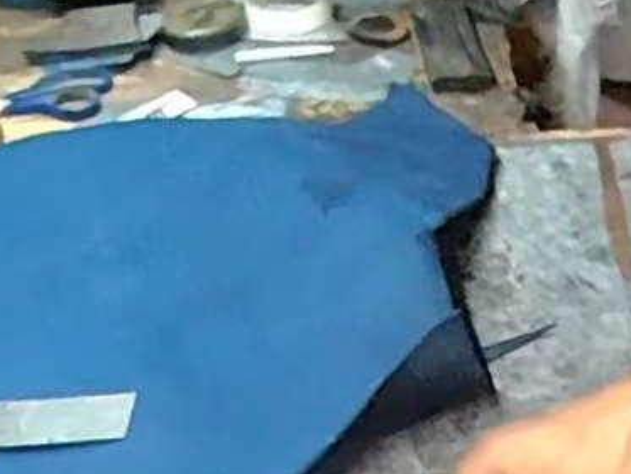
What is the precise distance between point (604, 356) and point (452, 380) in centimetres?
9.8

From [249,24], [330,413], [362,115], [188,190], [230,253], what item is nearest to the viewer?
[330,413]

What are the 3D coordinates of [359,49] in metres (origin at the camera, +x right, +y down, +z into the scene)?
(0.040, -0.171, 0.921)

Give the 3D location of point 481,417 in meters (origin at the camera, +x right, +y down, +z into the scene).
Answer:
(0.091, 0.098, 0.563)

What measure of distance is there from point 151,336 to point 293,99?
32.1 cm

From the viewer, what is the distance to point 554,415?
409 millimetres

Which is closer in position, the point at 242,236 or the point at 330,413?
the point at 330,413

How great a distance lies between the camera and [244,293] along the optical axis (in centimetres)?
63.1

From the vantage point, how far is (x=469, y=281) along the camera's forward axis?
0.641 meters

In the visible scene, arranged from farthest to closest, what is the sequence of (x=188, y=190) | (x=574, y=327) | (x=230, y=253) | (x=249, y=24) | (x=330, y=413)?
(x=249, y=24)
(x=188, y=190)
(x=230, y=253)
(x=574, y=327)
(x=330, y=413)

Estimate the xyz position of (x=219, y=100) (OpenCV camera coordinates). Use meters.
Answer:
(-0.083, -0.117, 0.869)

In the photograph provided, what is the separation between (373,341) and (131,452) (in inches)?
5.63

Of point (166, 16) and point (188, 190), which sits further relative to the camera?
point (166, 16)

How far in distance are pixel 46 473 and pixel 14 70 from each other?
49.3cm

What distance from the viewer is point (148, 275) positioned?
665mm

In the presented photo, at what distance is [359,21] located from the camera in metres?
0.953

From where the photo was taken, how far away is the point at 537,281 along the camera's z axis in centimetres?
63.3

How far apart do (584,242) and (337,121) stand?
10.36 inches

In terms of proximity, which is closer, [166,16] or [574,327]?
[574,327]

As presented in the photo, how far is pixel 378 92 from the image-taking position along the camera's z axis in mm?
867

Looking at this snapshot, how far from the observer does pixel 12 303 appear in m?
0.658

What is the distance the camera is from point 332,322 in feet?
1.945

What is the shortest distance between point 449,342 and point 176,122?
360mm
